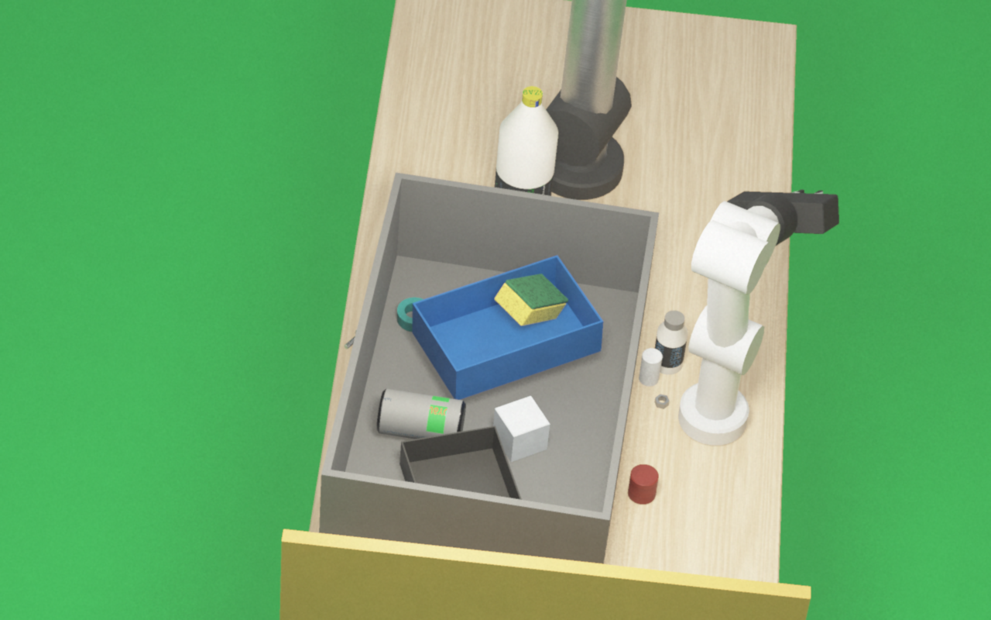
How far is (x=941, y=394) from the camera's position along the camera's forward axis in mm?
5743

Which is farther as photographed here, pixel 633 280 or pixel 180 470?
pixel 180 470

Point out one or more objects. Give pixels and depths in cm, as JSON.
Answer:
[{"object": "nut", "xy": [662, 404], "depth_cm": 464.9}]

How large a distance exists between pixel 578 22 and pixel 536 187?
255mm

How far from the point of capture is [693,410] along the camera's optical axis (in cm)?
461.2

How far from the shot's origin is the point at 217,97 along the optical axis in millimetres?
6150

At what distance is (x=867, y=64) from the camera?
633.6cm

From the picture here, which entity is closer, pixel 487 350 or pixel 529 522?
pixel 529 522

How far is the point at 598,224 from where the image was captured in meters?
4.716

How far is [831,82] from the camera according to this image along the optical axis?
6.293 metres

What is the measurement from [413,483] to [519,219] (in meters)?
0.584

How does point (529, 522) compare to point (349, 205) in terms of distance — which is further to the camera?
point (349, 205)

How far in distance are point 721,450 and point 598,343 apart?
0.785 feet

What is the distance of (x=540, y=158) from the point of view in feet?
15.385

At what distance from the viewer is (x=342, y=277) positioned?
584.5 centimetres

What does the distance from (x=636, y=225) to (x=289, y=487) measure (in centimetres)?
106.8

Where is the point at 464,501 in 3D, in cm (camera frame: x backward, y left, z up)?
(-430.4, 4.3, -26.1)

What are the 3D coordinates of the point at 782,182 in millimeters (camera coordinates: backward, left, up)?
(-4997, -456, 203)
